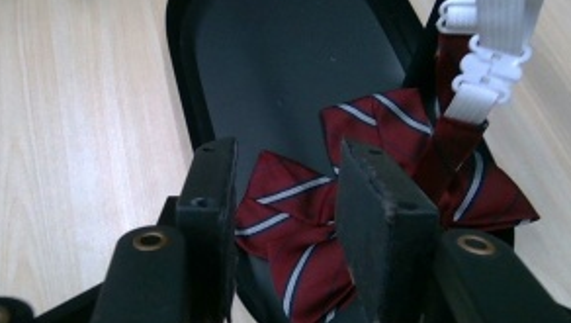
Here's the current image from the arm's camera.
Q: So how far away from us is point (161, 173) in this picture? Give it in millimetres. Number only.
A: 273
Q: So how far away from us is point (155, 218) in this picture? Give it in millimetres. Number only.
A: 263
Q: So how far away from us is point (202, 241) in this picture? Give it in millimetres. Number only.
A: 73
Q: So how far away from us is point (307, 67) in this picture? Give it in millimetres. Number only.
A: 290
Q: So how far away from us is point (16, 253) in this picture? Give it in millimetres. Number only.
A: 259
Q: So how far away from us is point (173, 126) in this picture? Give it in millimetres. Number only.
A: 283
